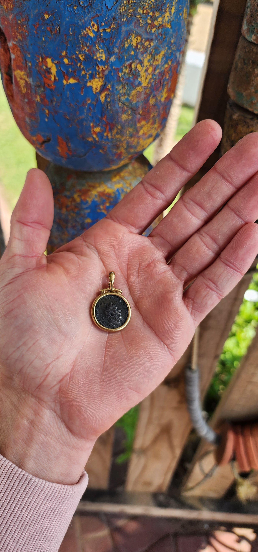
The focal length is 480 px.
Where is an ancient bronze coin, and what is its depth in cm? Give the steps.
Position in the image: (111, 308)
Edge pixels: (110, 272), (111, 331)
Span in the image = sqrt((111 - 110)**2 + (331 - 272)**2) = 59 px
True span ~ 2.8 cm
Depth = focal length * true span / span in the image = 480 * 2.8 / 59 = 22.8 cm
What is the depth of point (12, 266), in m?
0.223
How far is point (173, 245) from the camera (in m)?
0.237
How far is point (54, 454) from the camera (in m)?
0.221
